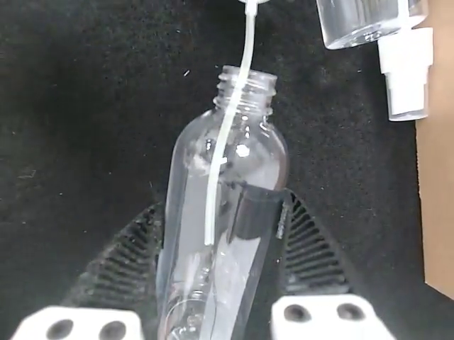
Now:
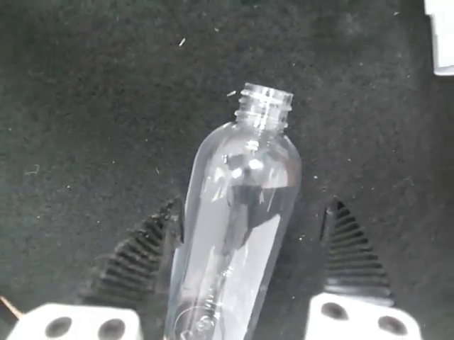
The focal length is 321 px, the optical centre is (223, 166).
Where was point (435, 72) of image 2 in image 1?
[390, 119]
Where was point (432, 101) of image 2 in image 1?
[388, 144]
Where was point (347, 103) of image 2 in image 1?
[321, 138]
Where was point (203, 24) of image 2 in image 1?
[206, 61]
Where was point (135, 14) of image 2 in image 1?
[149, 46]
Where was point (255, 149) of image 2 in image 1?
moved
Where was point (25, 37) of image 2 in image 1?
[46, 52]
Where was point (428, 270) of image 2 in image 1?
[389, 298]
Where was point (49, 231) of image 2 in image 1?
[32, 238]
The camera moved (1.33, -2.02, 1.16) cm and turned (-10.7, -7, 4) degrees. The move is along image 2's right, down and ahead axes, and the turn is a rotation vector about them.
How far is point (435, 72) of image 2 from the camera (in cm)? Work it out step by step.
Same point in image 1: (390, 119)
Lens distortion: small
Corrected for the turn = (390, 119) rotated by (10.7, 7, -4) degrees = (448, 34)
Disparity in y = 34 - 72 = -38 px
Pixels from centre = 34 - 166 = -132 px
Depth = (focal length · move down - pixels from centre · move ahead) / disparity = (321 · (-2.02) - (-132) · 1.16) / (-38) = (-648.42 - (-153.12)) / (-38) = -495.3 / (-38) = 13.0 cm
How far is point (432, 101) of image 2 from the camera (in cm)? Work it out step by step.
Same point in image 1: (388, 144)
Lens distortion: small
Corrected for the turn = (388, 144) rotated by (10.7, 7, -4) degrees = (444, 64)
Disparity in y = 64 - 101 = -37 px
Pixels from centre = 64 - 166 = -102 px
Depth = (focal length · move down - pixels from centre · move ahead) / disparity = (321 · (-2.02) - (-102) · 1.16) / (-37) = (-648.42 - (-118.32)) / (-37) = -530.1 / (-37) = 14.3 cm
